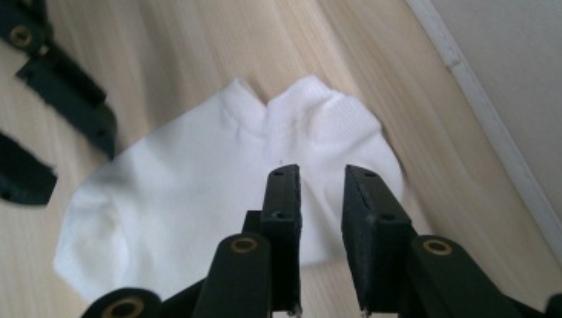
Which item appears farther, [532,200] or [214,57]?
[214,57]

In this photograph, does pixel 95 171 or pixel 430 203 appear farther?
pixel 95 171

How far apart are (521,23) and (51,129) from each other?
211 millimetres

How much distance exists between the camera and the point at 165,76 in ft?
0.567

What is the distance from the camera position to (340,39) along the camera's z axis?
16.0cm

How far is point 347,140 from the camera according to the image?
0.147 metres

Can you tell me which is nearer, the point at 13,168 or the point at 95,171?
the point at 13,168

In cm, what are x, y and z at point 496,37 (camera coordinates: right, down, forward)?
(7.5, -4.2, 11.5)

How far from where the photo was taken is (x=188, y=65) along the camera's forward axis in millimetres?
172

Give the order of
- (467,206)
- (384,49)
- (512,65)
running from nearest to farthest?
(512,65), (467,206), (384,49)

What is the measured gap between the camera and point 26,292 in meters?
0.160

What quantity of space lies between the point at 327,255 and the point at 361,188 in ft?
0.225

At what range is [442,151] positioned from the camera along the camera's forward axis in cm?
14.1

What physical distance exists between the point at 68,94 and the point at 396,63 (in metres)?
0.133

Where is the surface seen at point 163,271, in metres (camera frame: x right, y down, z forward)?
(-0.053, 0.051, 0.150)

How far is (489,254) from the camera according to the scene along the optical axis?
0.129m

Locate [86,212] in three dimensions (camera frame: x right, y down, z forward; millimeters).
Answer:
(-95, 26, 163)

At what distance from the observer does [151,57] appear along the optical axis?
0.580 feet

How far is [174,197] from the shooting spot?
0.157 metres

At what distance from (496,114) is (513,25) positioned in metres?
0.038

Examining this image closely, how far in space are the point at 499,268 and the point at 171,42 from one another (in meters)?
0.184

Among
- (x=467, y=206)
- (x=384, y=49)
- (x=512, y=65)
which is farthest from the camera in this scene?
(x=384, y=49)

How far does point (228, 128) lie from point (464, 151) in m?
0.106
